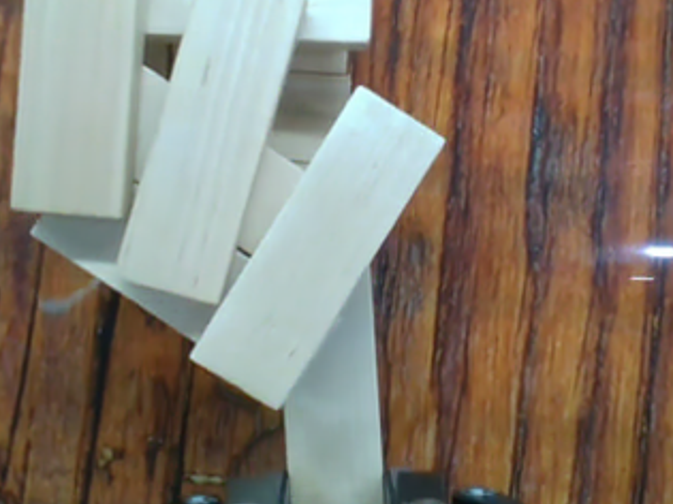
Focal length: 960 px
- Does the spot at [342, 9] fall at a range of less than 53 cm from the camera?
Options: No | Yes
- Yes
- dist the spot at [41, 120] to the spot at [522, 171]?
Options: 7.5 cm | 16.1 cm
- 16.1 cm
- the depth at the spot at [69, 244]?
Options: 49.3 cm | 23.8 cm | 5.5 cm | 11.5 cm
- 23.8 cm
